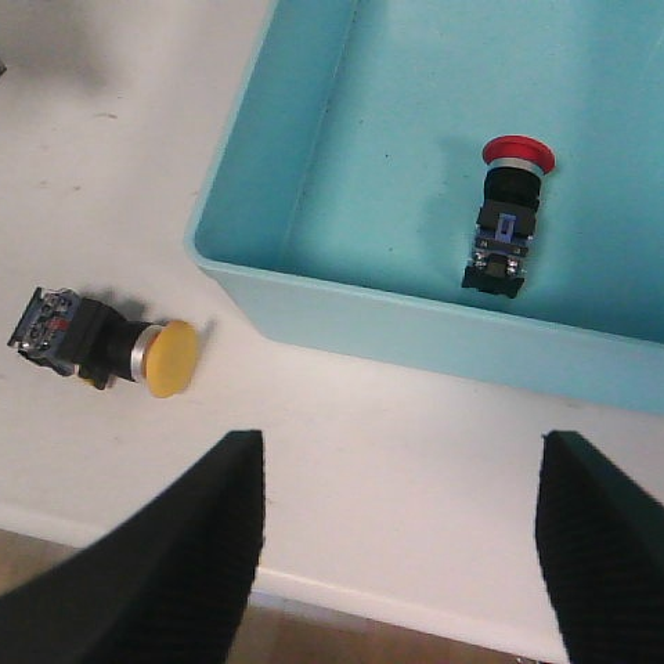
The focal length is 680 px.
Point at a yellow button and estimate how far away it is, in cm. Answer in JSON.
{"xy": [170, 363], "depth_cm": 33.9}
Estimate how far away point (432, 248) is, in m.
0.389
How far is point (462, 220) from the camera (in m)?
0.395
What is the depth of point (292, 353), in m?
0.366
